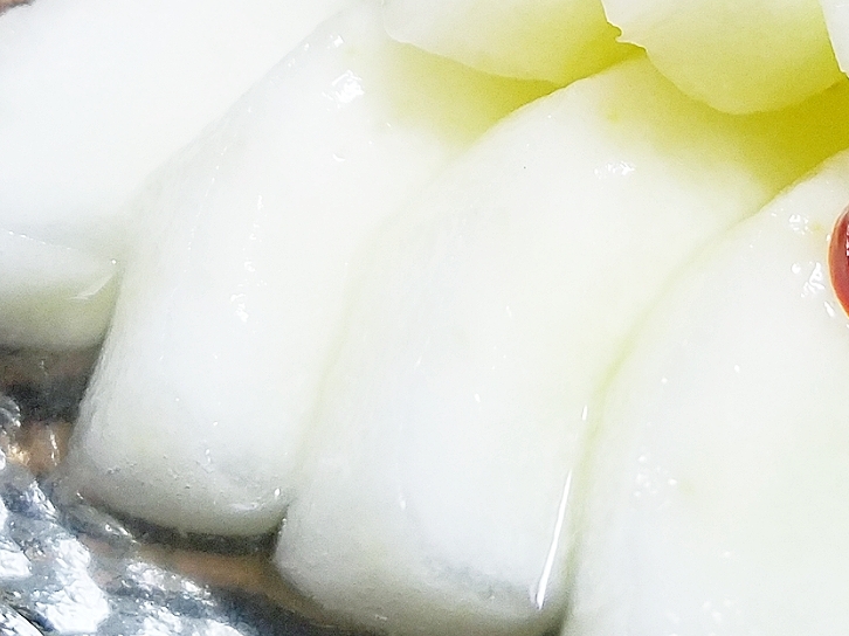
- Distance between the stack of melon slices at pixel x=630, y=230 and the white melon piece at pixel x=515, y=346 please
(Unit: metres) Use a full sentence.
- The 3D distance between the stack of melon slices at pixel x=630, y=230 and the white melon piece at pixel x=515, y=346 comes to 0.008 m.
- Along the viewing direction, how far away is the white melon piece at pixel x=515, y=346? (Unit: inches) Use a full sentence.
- Along the camera's viewing axis, the white melon piece at pixel x=515, y=346 is 3.8 in out.
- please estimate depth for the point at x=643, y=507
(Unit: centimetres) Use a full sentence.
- From the lens, the point at x=643, y=507 is about 9.3 cm away.
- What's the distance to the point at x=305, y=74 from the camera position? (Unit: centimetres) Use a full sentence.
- From the viewpoint of this photo, the point at x=305, y=74 is 10.7 cm away.
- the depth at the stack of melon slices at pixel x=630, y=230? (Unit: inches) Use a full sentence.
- Seen from the camera, the stack of melon slices at pixel x=630, y=230 lies at a depth of 4.0 in.
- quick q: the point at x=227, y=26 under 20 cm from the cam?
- yes
